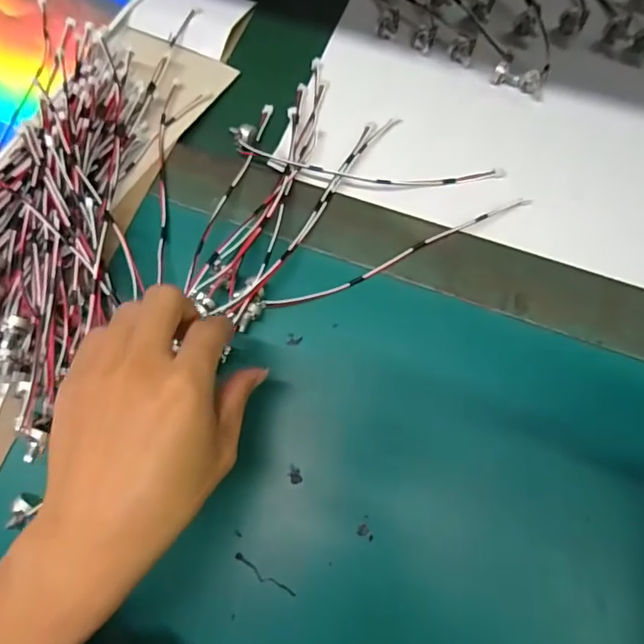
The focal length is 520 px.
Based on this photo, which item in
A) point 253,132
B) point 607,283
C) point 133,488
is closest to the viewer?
point 133,488

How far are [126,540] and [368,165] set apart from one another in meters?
0.29

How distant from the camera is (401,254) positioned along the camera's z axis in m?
0.36

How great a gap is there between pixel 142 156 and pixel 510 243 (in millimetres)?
273

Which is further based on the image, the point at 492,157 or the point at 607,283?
the point at 492,157

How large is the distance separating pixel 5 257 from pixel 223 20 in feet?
0.87

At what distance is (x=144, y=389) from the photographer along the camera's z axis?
0.733ft

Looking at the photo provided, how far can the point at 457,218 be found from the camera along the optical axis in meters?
0.37

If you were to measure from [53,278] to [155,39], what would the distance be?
22.8cm

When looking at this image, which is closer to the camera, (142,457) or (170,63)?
(142,457)

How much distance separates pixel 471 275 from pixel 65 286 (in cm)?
26.7

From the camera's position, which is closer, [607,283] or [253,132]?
[607,283]

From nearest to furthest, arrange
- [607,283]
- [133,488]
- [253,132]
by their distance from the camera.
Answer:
[133,488] < [607,283] < [253,132]

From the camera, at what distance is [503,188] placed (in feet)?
1.26

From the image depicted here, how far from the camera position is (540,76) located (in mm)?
398

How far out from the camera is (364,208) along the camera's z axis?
0.37 metres

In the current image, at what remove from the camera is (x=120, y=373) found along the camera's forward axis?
0.748 feet

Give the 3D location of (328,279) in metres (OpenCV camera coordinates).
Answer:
(0.004, -0.029, 0.365)

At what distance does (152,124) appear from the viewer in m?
0.39

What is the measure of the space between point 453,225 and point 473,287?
0.05 m

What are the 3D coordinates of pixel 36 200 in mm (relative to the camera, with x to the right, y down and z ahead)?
(-189, -80, 338)

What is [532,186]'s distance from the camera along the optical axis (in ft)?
1.27

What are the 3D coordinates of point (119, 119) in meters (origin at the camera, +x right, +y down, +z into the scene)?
(-0.149, -0.149, 0.378)
